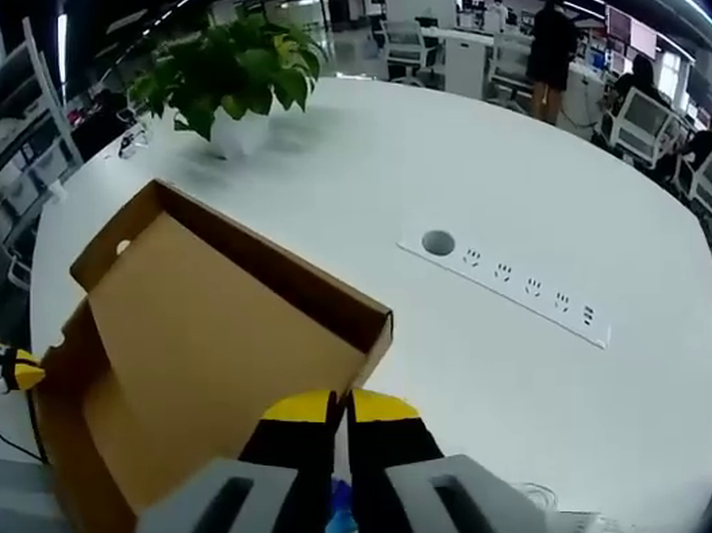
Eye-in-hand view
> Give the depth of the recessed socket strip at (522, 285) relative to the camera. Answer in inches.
11.4 inches
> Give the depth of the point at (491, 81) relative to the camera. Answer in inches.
82.2 inches
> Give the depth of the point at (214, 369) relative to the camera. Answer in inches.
6.4 inches
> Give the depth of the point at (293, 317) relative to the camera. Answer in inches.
7.0 inches
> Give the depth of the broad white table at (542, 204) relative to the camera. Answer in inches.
14.7 inches
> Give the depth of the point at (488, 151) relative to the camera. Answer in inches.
18.5 inches
